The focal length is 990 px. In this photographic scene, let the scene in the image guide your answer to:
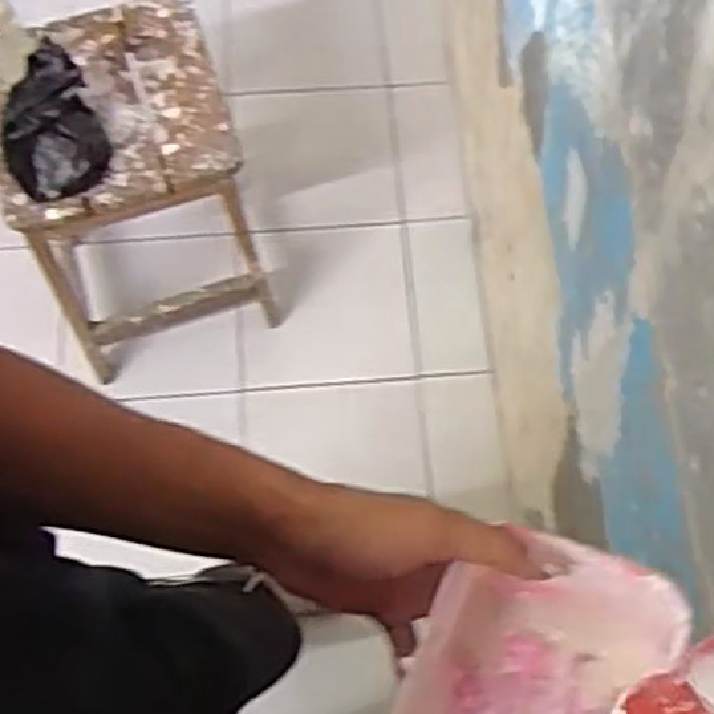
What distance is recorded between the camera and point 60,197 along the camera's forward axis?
1.232 metres

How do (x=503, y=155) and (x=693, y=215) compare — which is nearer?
(x=693, y=215)

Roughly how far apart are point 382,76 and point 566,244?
0.946 meters

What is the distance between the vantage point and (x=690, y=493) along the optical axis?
0.737m

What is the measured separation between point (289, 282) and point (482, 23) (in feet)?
1.883

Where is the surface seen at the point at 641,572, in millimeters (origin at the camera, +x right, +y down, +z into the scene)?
(129, 97, 440)

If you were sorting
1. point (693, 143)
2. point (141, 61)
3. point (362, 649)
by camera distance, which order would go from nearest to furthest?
point (693, 143), point (141, 61), point (362, 649)

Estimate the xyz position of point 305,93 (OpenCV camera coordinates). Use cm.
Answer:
(-9.9, -51.2, 192.3)

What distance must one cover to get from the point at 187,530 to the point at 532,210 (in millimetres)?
1116

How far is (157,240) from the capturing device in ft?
5.857

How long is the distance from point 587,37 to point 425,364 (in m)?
0.845

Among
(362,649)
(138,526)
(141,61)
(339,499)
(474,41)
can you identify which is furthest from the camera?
(474,41)

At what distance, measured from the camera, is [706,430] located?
0.756 m

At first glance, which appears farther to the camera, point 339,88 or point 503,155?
point 339,88

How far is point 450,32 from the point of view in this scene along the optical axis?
6.007ft

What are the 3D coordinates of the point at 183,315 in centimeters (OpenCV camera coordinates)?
(-27.3, -6.6, 157.2)

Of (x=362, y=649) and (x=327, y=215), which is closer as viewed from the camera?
(x=362, y=649)

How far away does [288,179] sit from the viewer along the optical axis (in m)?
1.870

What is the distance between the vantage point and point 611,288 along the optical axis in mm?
921

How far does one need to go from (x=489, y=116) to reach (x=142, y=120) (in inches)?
26.38

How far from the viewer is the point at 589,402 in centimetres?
103.7

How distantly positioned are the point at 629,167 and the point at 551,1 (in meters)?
0.305

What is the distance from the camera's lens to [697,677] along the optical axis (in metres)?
0.291
